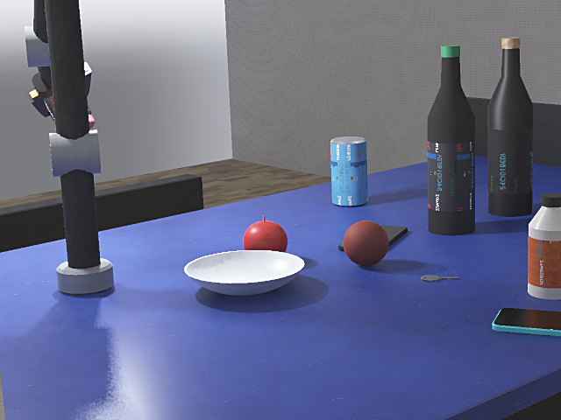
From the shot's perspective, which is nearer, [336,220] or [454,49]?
[454,49]

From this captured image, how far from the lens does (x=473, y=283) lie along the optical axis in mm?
1476

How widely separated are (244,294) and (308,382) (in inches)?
12.39

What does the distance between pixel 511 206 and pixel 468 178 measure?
6.16 inches

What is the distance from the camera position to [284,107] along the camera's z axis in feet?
21.37

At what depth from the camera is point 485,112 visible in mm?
2380

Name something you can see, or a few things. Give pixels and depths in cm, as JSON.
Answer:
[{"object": "can", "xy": [349, 171], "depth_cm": 194.3}, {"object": "bowl", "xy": [244, 271], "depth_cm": 155.0}]

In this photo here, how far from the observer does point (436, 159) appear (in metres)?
1.72

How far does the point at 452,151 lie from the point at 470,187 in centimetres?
6.9

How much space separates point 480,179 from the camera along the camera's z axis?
2.16 metres

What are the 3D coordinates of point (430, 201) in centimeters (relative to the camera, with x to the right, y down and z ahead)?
(24.4, -1.4, 174.5)

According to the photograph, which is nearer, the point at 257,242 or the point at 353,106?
the point at 257,242

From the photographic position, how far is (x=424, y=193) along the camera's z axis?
2051 mm

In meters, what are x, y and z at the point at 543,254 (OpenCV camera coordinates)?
(0.337, 0.057, 1.383)

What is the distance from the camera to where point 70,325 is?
137.0 cm

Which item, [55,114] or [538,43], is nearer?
[55,114]

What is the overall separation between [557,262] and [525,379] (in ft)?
0.94

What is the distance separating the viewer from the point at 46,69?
5.368 feet
